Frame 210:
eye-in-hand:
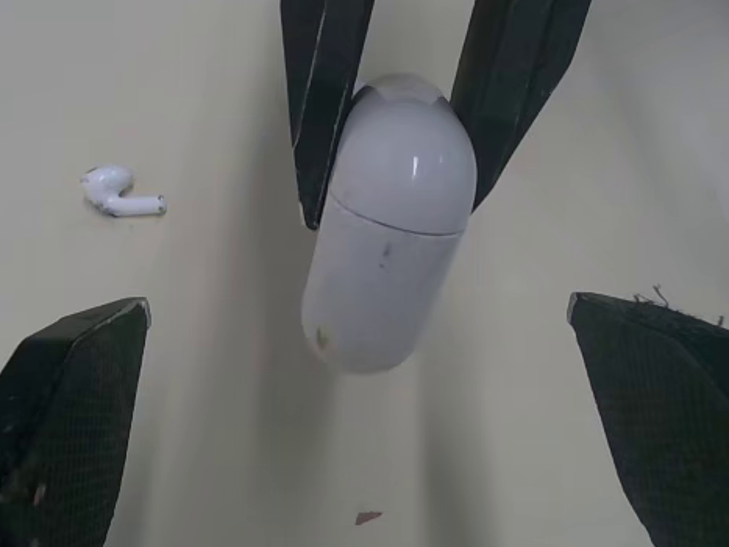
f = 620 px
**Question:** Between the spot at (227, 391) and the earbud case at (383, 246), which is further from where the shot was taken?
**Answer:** I think the spot at (227, 391).

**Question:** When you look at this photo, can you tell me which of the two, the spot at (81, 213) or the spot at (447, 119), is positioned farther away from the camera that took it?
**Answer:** It's the spot at (81, 213).

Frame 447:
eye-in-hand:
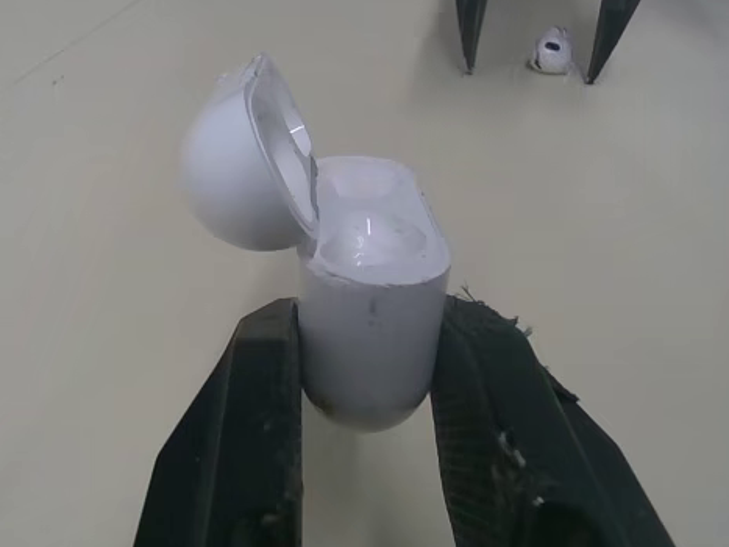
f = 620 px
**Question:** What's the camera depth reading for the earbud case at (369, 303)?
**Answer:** Roughly 7.6 cm.

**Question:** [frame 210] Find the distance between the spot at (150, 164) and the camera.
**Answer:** Looks like 23.0 cm.

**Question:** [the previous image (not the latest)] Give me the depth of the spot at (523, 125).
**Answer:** Roughly 10.2 cm.

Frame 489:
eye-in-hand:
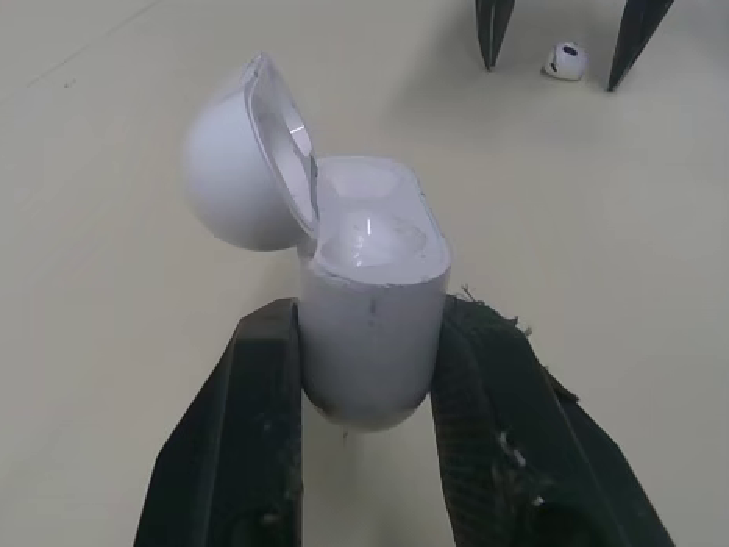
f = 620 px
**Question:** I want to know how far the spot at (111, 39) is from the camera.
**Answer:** I'd estimate 34.0 cm.

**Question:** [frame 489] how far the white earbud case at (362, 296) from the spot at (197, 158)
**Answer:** approx 2.8 cm

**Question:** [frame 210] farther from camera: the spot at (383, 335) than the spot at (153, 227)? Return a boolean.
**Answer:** false

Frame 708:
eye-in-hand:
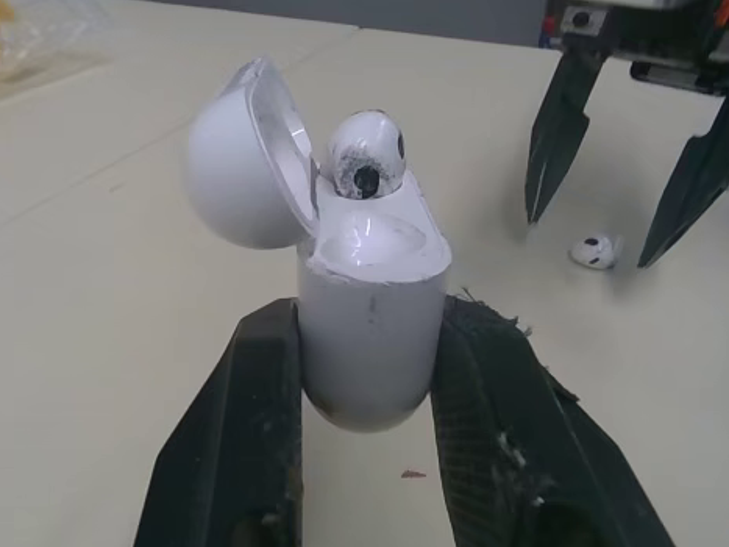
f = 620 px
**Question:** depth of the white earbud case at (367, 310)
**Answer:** Approximately 7.5 cm.

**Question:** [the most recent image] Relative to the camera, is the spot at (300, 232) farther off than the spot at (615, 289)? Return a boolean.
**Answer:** false

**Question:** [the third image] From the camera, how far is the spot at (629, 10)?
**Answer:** Looks like 24.3 cm.

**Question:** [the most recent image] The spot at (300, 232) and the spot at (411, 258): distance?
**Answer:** About 1.4 cm, straight-line.

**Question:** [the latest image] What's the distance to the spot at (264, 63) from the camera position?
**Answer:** The camera is 8.7 cm from the spot at (264, 63).

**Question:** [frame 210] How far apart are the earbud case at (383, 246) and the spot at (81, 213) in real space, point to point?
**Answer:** My estimate is 17.1 cm.

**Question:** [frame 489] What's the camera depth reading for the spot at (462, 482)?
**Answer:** Maybe 7.4 cm.

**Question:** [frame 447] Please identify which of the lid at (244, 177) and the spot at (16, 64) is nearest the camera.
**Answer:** The closer one is the lid at (244, 177).

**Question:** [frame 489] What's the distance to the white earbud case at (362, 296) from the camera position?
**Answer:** Its depth is about 7.6 cm.

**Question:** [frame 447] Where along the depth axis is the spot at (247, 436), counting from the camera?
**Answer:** It's about 6.5 cm away.

